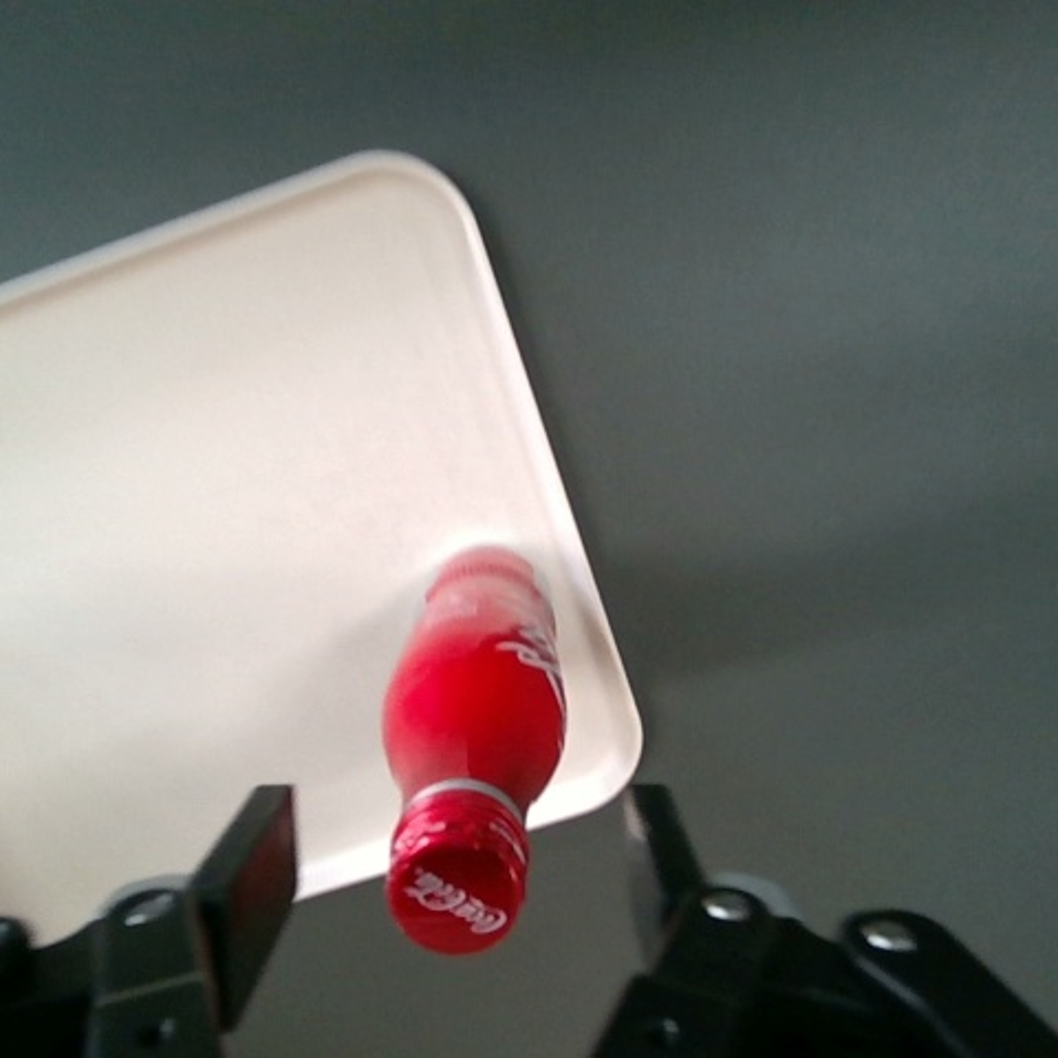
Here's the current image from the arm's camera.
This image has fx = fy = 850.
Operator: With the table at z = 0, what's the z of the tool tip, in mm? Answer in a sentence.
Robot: To bring its tips level with the table, the hand must descend 179 mm.
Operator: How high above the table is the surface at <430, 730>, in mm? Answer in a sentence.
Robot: Relative to the table, the height of the surface at <430, 730> is 140 mm.
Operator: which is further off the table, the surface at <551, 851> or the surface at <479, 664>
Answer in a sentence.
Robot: Of the surface at <551, 851> and the surface at <479, 664>, the surface at <479, 664> is higher.
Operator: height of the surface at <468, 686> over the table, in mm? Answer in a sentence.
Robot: The surface at <468, 686> is 128 mm above the table.
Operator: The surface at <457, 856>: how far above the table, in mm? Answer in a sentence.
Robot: Measured up from the table, the surface at <457, 856> is at 183 mm.
